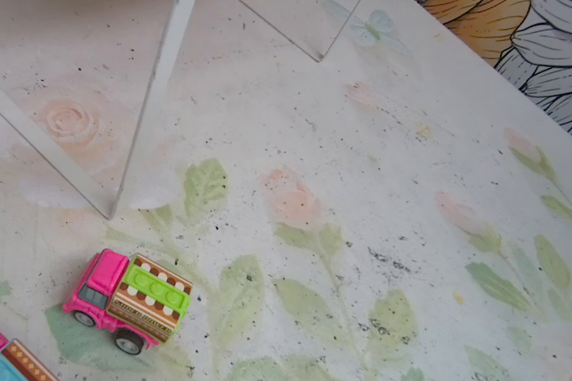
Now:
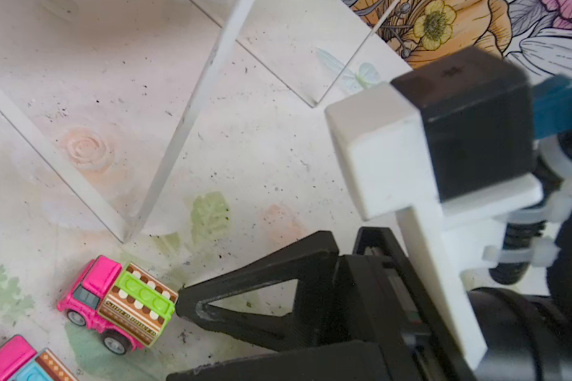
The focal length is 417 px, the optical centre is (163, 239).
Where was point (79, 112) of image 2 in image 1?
[59, 82]
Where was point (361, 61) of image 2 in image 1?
[371, 8]
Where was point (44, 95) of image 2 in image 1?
[20, 66]
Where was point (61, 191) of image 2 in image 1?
[40, 168]
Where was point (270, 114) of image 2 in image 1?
[271, 71]
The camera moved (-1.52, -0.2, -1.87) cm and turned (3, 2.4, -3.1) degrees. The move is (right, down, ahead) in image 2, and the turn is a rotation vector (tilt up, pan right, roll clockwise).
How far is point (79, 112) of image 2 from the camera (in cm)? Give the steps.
Match in image 1: (59, 82)
Lens distortion: small, but non-square pixels can throw off triangulation
Estimated depth ≈ 29.1 cm
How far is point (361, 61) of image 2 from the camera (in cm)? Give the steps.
Match in image 1: (371, 8)
Lens distortion: small, but non-square pixels can throw off triangulation
Estimated depth ≈ 54.8 cm
